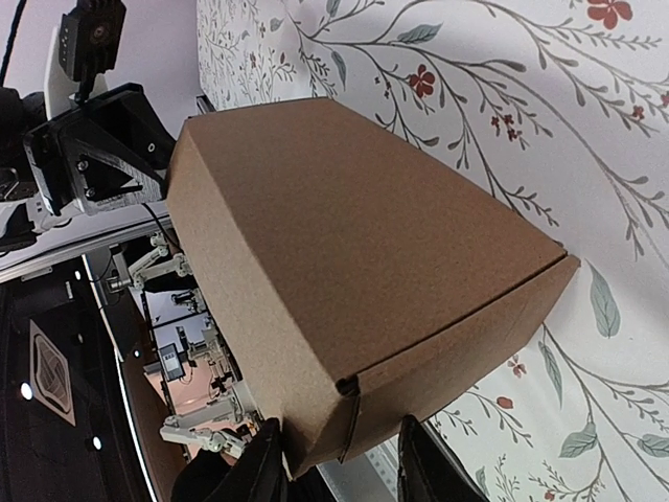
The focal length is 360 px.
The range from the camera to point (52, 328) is 326.3 centimetres.
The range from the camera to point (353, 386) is 6.9 centimetres.
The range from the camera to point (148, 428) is 367.2 centimetres.
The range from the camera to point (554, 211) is 10.6 centimetres.
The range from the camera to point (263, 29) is 27.7 centimetres.
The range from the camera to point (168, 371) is 330.5 centimetres.
